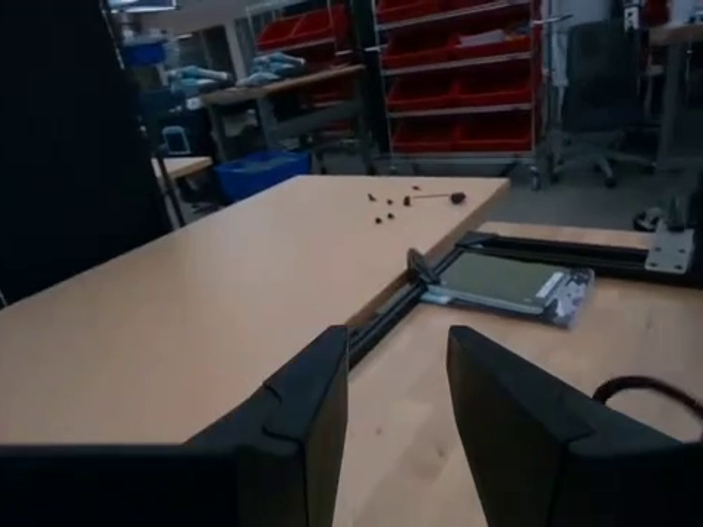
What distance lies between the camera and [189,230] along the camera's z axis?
124.8 cm

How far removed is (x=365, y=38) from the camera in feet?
12.757

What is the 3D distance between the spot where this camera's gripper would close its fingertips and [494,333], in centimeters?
53.5

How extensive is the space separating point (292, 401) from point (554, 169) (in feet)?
12.495

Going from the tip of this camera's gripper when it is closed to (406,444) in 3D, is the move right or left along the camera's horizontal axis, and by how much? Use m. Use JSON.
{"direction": "right", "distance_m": 0.043}

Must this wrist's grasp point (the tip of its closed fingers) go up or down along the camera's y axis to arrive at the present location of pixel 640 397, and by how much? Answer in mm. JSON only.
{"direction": "down", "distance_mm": 115}

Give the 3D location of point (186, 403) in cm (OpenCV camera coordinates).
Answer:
(-20.4, 17.3, 58.8)

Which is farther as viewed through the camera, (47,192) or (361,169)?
(361,169)

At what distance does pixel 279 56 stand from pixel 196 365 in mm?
3840

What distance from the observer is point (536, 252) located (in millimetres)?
760

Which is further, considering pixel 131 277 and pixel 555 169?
pixel 555 169

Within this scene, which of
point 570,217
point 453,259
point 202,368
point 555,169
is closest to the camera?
point 202,368

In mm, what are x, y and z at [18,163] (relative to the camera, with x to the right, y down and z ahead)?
(-735, -221, 1050)

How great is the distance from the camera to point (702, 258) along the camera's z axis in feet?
2.104

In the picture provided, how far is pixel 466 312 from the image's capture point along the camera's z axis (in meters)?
0.665

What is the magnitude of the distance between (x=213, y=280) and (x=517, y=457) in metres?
0.898

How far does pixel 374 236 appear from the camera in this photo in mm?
984

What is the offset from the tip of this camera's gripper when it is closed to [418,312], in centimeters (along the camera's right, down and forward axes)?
(8.5, 5.1, 57.8)

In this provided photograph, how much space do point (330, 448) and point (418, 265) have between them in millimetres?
689

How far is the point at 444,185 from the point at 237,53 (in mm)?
4329

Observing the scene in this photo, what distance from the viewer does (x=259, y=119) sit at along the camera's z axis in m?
3.481

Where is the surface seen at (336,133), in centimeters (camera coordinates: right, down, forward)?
(-13.8, -118.2, 433.7)

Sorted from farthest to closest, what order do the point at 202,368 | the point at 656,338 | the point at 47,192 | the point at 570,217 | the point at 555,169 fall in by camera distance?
1. the point at 555,169
2. the point at 570,217
3. the point at 47,192
4. the point at 202,368
5. the point at 656,338

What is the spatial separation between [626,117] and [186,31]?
3.969m

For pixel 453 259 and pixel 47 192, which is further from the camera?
pixel 47 192

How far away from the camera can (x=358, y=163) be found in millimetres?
4217

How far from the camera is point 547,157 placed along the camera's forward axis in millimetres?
3451
